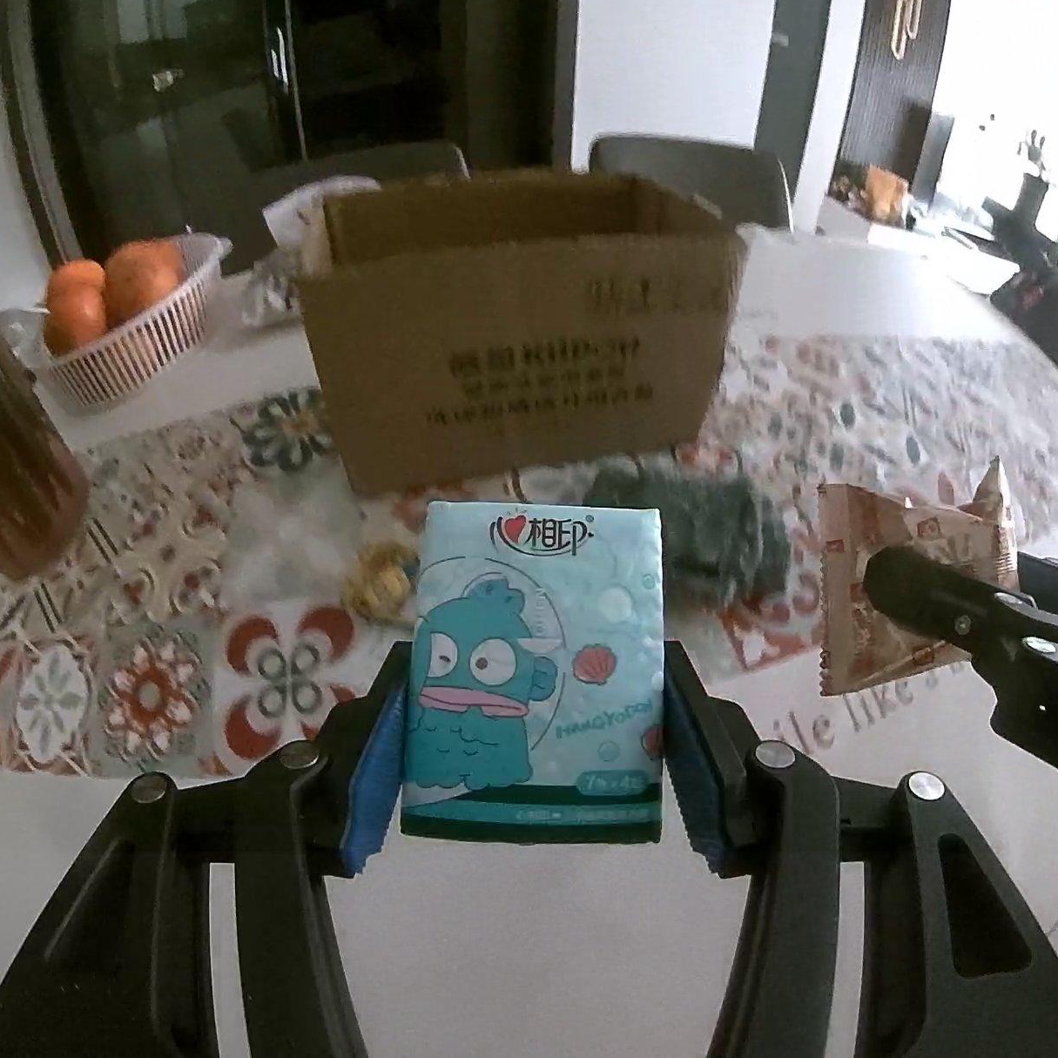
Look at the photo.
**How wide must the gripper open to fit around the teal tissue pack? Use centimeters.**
roughly 4.9 cm

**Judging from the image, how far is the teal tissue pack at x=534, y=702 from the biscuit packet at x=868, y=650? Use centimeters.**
roughly 10.0 cm

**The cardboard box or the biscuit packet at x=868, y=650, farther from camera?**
the cardboard box

